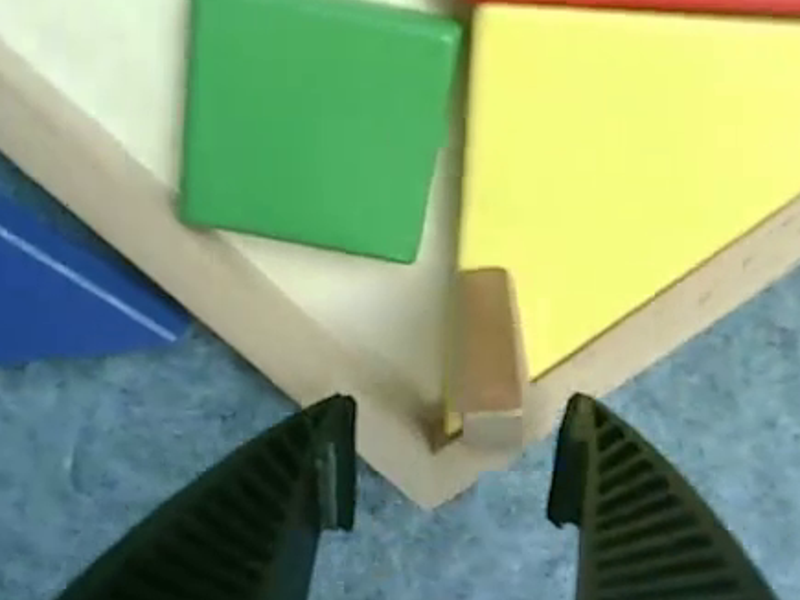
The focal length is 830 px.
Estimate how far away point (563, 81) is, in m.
0.109
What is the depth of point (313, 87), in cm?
11.0
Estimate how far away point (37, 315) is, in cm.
12.9
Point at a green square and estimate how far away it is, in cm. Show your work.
Pixel: (319, 107)
Edge pixels: (188, 95), (443, 140)
Span in pixels = √((443 - 188)² + (140 - 95)²) = 259 px
Physical span ≈ 3.5 cm
Distance = focal length · physical span / span in pixels = 830 · 3.5 / 259 = 11.2 cm
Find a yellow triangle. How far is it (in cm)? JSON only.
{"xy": [637, 140], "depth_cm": 11.2}
